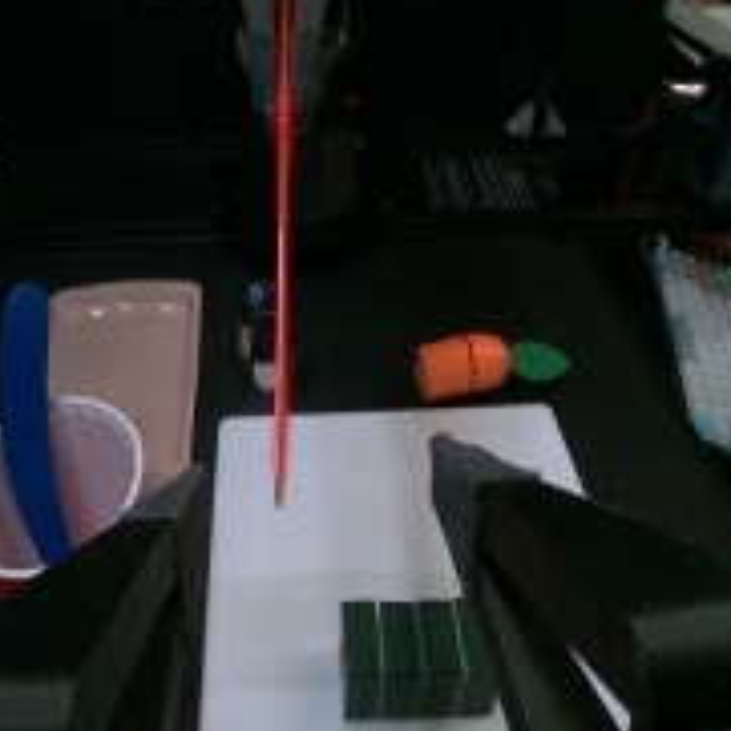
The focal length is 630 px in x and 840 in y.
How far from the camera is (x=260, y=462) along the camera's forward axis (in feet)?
1.449

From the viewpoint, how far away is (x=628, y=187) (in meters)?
0.784

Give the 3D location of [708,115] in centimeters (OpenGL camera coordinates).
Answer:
(36.3, 20.0, -69.5)

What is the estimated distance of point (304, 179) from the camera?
569 millimetres

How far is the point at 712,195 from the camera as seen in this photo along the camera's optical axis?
2.221ft

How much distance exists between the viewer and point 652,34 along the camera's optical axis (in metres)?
0.812

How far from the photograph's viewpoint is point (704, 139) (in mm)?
694

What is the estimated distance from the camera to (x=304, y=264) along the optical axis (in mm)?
605

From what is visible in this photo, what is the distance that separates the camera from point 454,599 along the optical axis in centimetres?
33.2

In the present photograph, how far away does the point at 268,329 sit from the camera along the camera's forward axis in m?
0.488
